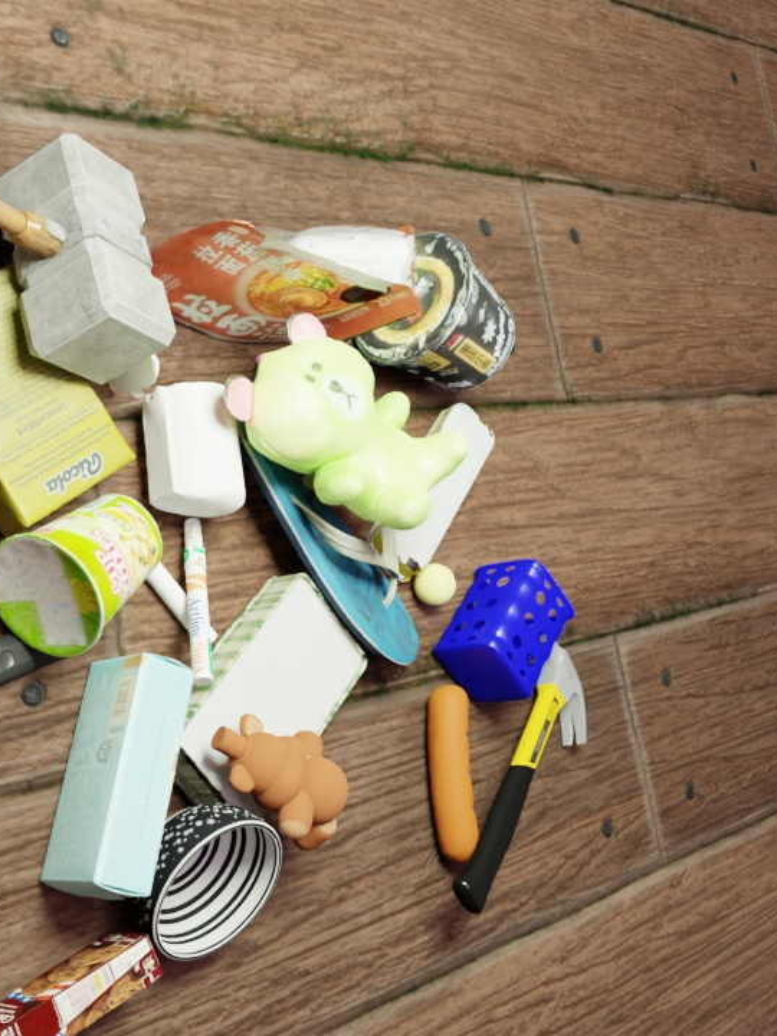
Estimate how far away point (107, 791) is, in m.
0.950
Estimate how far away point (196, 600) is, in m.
1.056
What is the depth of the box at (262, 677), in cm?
109.6
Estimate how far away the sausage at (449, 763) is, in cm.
123.9
